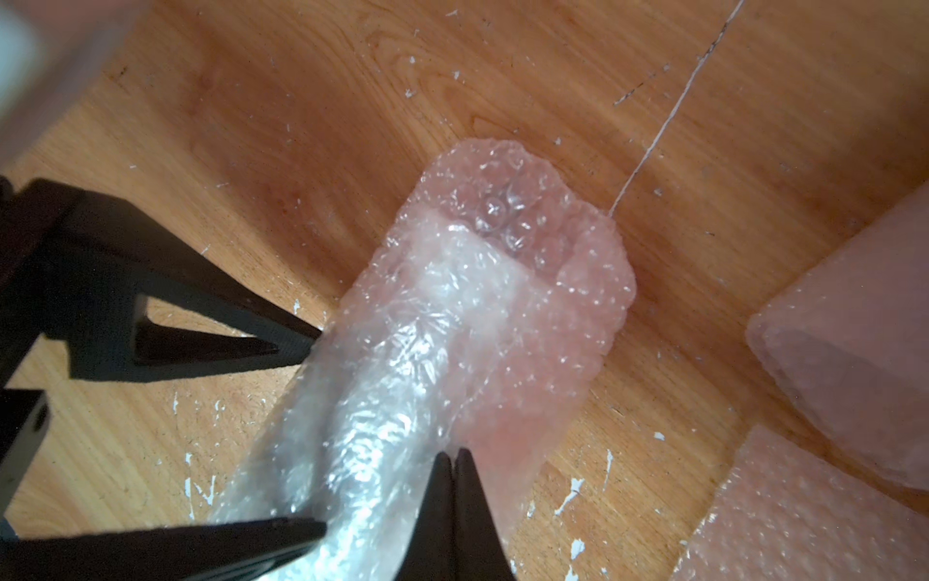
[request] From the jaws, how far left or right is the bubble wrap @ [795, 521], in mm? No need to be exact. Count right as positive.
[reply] 151
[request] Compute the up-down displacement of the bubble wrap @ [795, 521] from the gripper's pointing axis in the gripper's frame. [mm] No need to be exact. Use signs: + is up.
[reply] -65
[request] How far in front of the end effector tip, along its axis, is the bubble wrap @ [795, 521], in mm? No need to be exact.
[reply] 24
